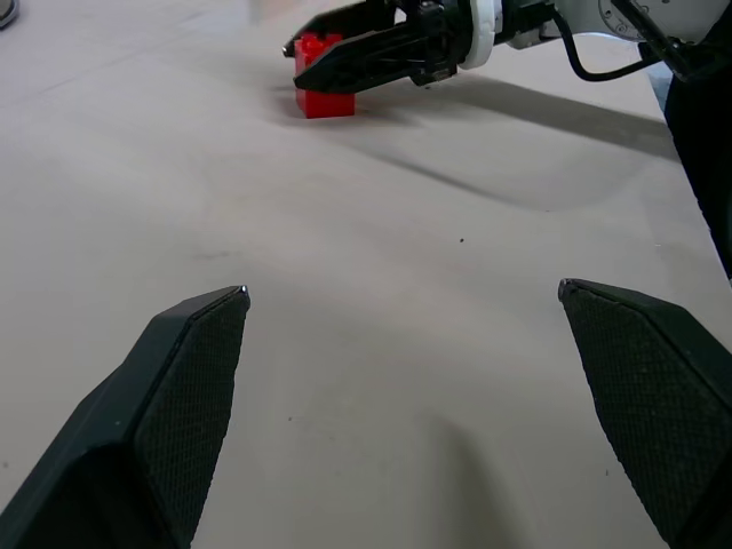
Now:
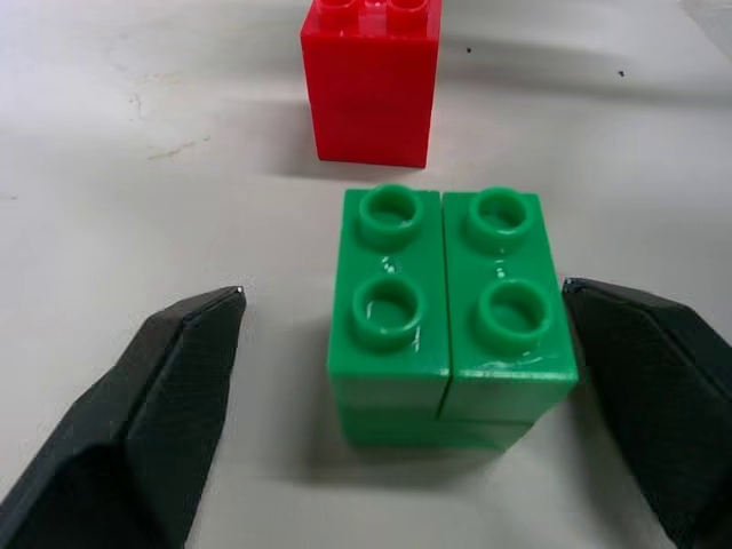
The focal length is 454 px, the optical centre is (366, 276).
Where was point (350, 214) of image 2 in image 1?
moved
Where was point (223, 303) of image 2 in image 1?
on the gripper
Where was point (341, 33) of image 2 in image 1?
moved
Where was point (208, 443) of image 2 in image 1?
on the gripper
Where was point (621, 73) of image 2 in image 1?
hidden
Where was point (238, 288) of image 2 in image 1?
on the gripper
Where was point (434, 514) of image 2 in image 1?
out of view
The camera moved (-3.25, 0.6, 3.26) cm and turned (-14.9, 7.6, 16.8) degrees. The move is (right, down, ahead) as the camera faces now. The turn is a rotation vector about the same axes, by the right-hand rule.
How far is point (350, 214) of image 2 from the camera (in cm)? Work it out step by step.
Same point in image 1: it moved, so can't triangulate
Depth by eye ≈ 7.6 cm
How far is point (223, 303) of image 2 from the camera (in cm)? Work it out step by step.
Same point in image 1: it moves with the camera, so can't triangulate
Depth by eye ≈ 8.6 cm
